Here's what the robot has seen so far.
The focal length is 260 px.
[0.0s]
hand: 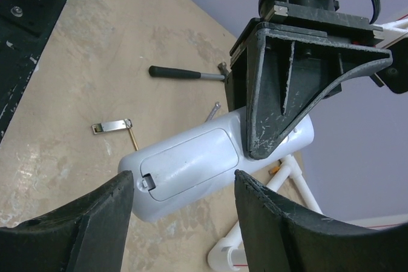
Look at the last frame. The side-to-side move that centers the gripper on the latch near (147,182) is 0.9 in left.
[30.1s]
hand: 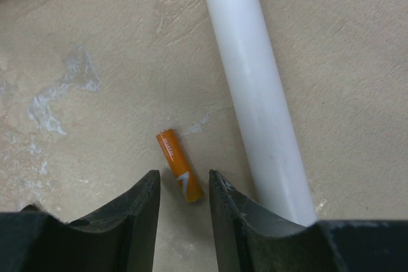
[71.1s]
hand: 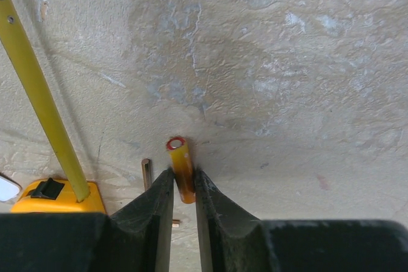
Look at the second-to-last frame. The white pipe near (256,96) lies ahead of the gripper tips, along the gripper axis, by 0.6 in.
